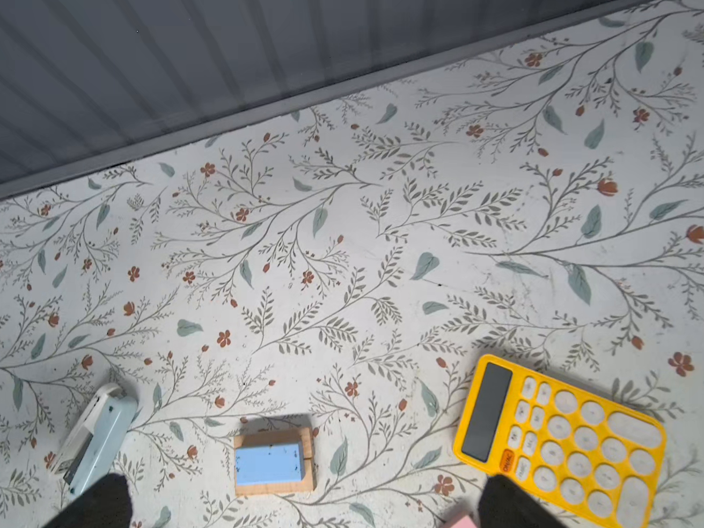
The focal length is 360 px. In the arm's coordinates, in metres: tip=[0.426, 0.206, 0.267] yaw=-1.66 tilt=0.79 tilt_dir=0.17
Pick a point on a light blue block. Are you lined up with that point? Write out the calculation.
Light blue block: at (265, 464)
Where the gripper would land if it went straight down: (371, 428)
Offset right in the picture ≈ -0.093 m
Offset up in the picture ≈ -0.027 m
Picture right, in the arm's axes = (cos(yaw), sin(yaw)) = (cos(-1.66), sin(-1.66)) = (-0.089, -0.996)
Picture up, in the arm's axes = (-sin(yaw), cos(yaw)) = (0.996, -0.089)
Move = offset right × picture right + offset up × picture up = -0.093 × (-0.089, -0.996) + (-0.027) × (0.996, -0.089) = (-0.019, 0.095) m
New position = tip + move = (0.426, 0.206) + (-0.019, 0.095) = (0.407, 0.301) m
Distance to move = √((-0.019)² + 0.095²) = 0.097 m
Lined up (within 0.02 m)? 0.097 ≥ 0.02, so no
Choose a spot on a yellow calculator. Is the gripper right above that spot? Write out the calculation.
Yellow calculator: at (579, 449)
Where the gripper would land if it went straight down: (371, 428)
Offset right in the picture ≈ 0.161 m
Offset up in the picture ≈ -0.011 m
Picture right, in the arm's axes = (cos(yaw), sin(yaw)) = (cos(-1.66), sin(-1.66)) = (-0.089, -0.996)
Picture up, in the arm's axes = (-sin(yaw), cos(yaw)) = (0.996, -0.089)
Move = offset right × picture right + offset up × picture up = 0.161 × (-0.089, -0.996) + (-0.011) × (0.996, -0.089) = (-0.025, -0.159) m
New position = tip + move = (0.426, 0.206) + (-0.025, -0.159) = (0.401, 0.047) m
Distance to move = √((-0.025)² + (-0.159)²) = 0.161 m
Lined up (within 0.02 m)? 0.161 ≥ 0.02, so no
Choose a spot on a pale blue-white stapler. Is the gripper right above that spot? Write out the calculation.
Pale blue-white stapler: at (93, 442)
Where the gripper would land if it went straight down: (371, 428)
Offset right in the picture ≈ -0.275 m
Offset up in the picture ≈ -0.014 m
Picture right, in the arm's axes = (cos(yaw), sin(yaw)) = (cos(-1.66), sin(-1.66)) = (-0.089, -0.996)
Picture up, in the arm's axes = (-sin(yaw), cos(yaw)) = (0.996, -0.089)
Move = offset right × picture right + offset up × picture up = -0.275 × (-0.089, -0.996) + (-0.014) × (0.996, -0.089) = (0.011, 0.275) m
New position = tip + move = (0.426, 0.206) + (0.011, 0.275) = (0.437, 0.481) m
Distance to move = √(0.011² + 0.275²) = 0.275 m
Lined up (within 0.02 m)? 0.275 ≥ 0.02, so no
